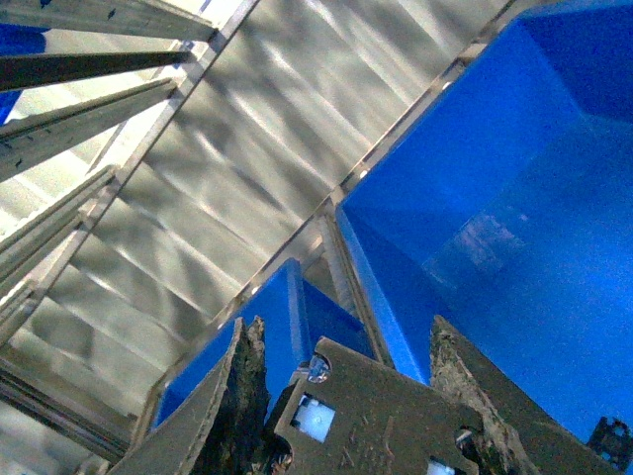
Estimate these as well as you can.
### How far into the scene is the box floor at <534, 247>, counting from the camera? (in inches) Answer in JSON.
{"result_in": 17.9}

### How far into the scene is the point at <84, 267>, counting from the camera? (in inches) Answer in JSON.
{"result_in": 43.0}

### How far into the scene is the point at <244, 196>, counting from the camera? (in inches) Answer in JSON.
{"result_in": 41.1}

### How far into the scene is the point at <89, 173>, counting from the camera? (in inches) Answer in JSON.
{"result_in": 35.6}

